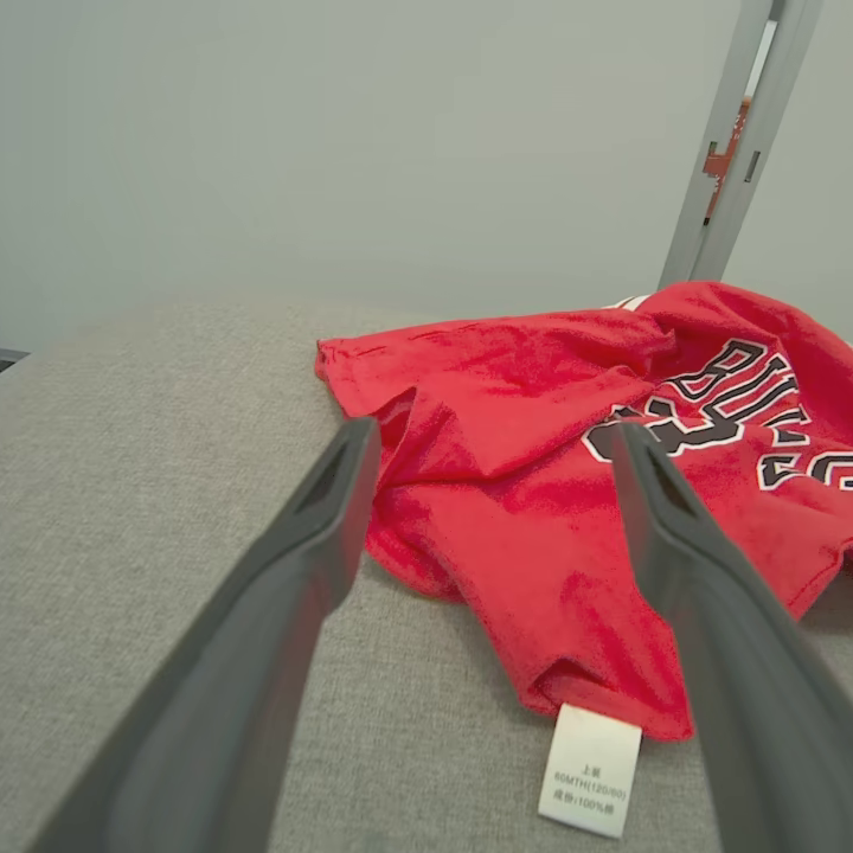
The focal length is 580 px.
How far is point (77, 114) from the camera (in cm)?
69.8
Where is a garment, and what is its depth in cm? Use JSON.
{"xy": [837, 483], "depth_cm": 29.8}
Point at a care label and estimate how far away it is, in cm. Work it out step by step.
Location: (595, 748)
Edge pixels: (547, 761), (631, 780)
Apparent span = sqrt((631 - 547)^2 + (780 - 761)^2) = 86 px
Real span ≈ 2.7 cm
Depth = focal length * real span / apparent span = 580 * 2.7 / 86 = 18.2 cm
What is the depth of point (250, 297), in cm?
48.1
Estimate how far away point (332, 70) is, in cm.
65.3
